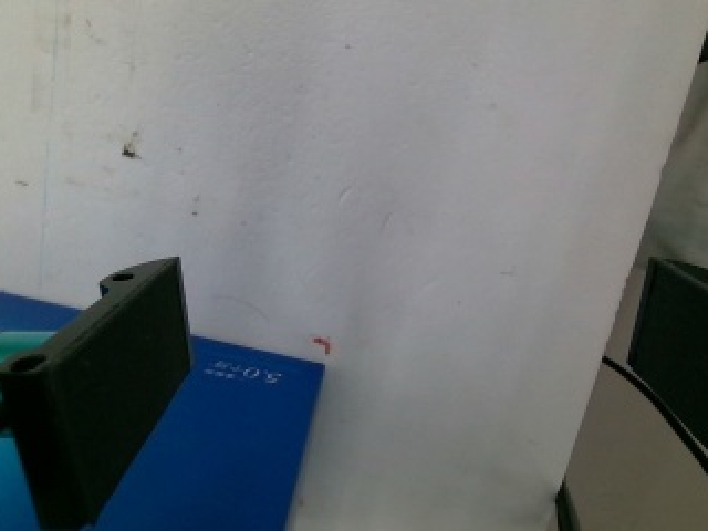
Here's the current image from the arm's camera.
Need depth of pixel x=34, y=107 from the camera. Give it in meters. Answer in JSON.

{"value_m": 0.236}

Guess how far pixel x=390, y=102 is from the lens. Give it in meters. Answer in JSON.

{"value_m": 0.227}

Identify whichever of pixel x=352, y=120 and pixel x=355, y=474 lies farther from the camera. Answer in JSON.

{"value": "pixel x=355, y=474"}

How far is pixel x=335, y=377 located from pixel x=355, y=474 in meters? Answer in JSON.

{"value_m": 0.059}

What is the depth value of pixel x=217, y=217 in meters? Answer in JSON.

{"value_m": 0.242}

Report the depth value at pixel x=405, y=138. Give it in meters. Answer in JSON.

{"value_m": 0.230}

